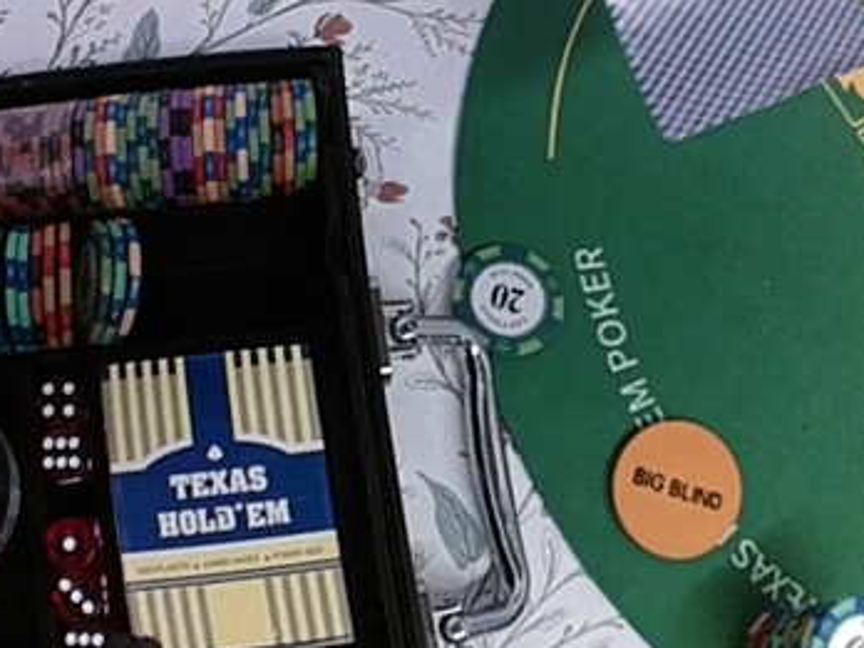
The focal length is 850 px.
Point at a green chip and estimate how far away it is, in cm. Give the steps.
Location: (510, 299)
Endpoints: (469, 252), (550, 340)
Size in the image = sqrt((550 - 469)^2 + (340 - 252)^2) = 120 px
True size: about 4.2 cm
Depth = focal length * true size / size in the image = 850 * 4.2 / 120 = 29.8 cm
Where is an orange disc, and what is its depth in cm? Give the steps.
Location: (676, 475)
Endpoints: (677, 423), (677, 559)
Size in the image = 559 - 423 = 136 px
True size: about 4.8 cm
Depth = focal length * true size / size in the image = 850 * 4.8 / 136 = 30.0 cm
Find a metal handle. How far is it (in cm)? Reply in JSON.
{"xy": [410, 331], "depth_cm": 26.6}
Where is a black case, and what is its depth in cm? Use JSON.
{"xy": [261, 274], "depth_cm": 26.7}
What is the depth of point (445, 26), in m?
0.333
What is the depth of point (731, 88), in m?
0.291
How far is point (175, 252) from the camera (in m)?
0.260
